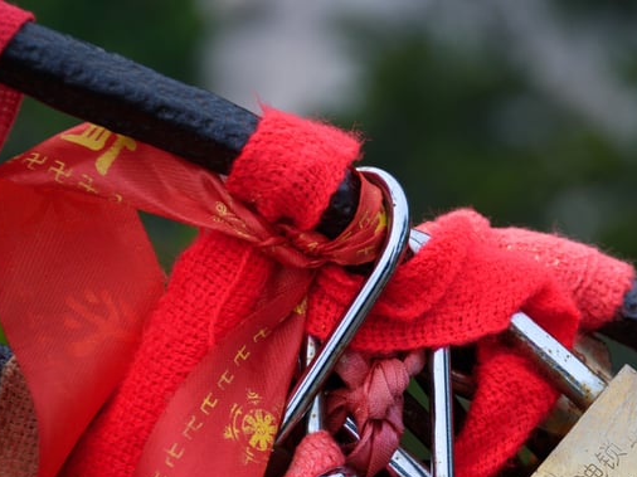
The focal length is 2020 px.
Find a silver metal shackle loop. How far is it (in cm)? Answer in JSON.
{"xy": [356, 306], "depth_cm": 43.5}
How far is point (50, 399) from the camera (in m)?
0.439
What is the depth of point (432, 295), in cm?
44.4
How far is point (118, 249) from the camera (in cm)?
45.7
